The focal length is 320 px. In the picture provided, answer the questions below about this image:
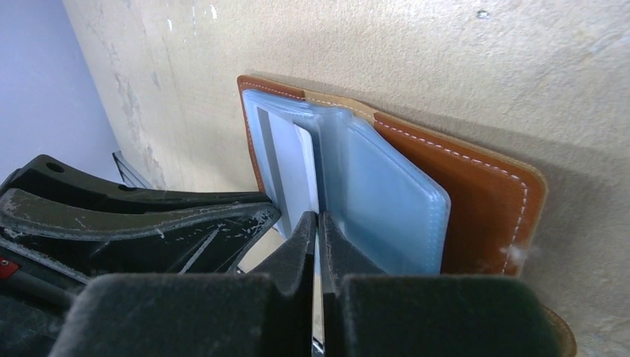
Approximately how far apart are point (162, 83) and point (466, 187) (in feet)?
0.939

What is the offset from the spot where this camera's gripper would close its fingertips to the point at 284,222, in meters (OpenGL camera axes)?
(-0.020, -0.007, -0.036)

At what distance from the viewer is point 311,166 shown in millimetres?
138

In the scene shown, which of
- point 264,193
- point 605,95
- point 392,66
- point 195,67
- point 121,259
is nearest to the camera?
point 605,95

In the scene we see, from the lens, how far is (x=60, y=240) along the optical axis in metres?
0.130

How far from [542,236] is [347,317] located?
90 mm

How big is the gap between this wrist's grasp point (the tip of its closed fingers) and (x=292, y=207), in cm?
2.4

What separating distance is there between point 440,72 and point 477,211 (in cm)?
4.5

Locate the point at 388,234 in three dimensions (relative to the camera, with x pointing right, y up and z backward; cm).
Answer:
(2.5, -1.9, -12.3)

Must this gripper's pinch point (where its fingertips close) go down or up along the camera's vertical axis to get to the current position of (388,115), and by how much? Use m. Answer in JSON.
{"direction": "up", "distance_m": 0.040}

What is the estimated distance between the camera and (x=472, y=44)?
0.298ft

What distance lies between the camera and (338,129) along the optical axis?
0.422ft

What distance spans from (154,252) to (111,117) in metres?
0.498

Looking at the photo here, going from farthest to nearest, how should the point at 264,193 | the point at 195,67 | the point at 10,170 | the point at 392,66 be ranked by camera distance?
the point at 10,170 > the point at 195,67 > the point at 264,193 > the point at 392,66

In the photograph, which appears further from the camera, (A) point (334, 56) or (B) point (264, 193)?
(B) point (264, 193)

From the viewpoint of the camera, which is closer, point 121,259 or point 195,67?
point 121,259

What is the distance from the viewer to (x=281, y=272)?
78mm

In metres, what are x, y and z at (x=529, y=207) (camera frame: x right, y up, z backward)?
(0.059, -0.006, -0.090)

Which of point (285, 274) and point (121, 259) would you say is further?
point (121, 259)

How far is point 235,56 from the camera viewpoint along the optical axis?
184 mm

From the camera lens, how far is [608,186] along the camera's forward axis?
3.14 inches

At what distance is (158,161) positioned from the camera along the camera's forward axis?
417 millimetres

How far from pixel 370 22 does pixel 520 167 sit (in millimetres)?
69

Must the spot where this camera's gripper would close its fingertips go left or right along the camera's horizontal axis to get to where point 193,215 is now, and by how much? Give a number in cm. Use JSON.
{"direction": "left", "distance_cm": 6.1}

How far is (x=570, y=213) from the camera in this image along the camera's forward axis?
8.8cm

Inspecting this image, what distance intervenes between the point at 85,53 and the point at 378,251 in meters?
0.587

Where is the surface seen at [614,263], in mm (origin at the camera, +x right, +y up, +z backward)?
(78, -21, -85)
